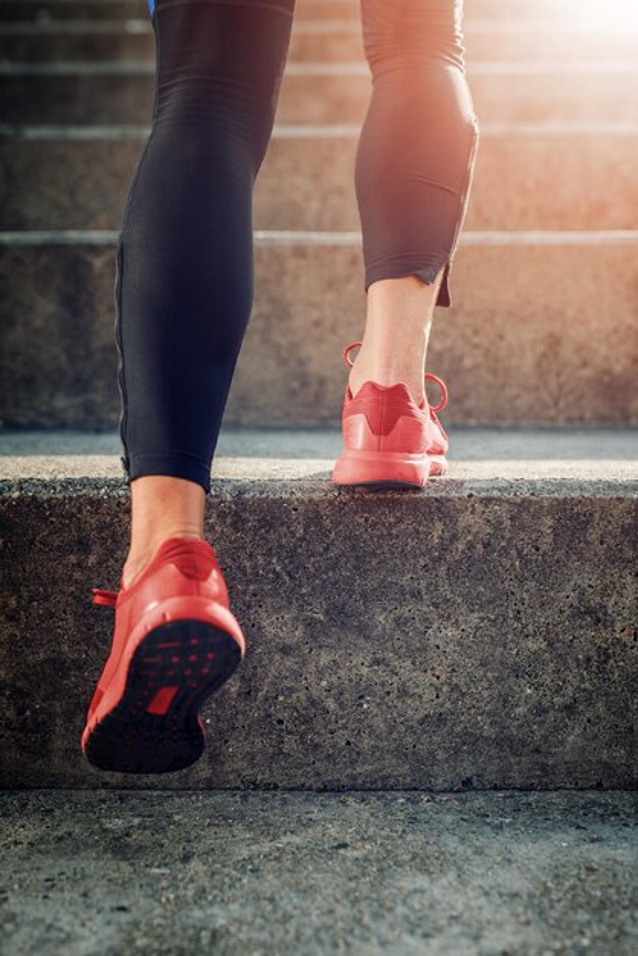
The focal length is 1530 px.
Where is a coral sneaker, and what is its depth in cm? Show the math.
Location: (162, 660)
Edges: (128, 770), (199, 541)
Size in the image = √((199 − 128)² + (770 − 541)²) = 240 px
Real size ≈ 17.7 cm
Depth = focal length × real size / size in the image = 1530 × 17.7 / 240 = 112.8 cm
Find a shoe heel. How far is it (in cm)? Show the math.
Location: (382, 469)
Edges: (335, 468), (429, 471)
Size in the image = √((429 − 335)² + (471 − 468)²) = 94 px
Real size ≈ 8.2 cm
Depth = focal length × real size / size in the image = 1530 × 8.2 / 94 = 133.5 cm
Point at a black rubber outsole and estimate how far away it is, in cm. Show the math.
Location: (164, 700)
Edges: (116, 770), (214, 626)
Size in the image = √((214 − 116)² + (770 − 626)²) = 174 px
Real size ≈ 12.9 cm
Depth = focal length × real size / size in the image = 1530 × 12.9 / 174 = 113.4 cm
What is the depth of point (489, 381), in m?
1.915
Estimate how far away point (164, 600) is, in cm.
112.0
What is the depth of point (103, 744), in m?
1.174
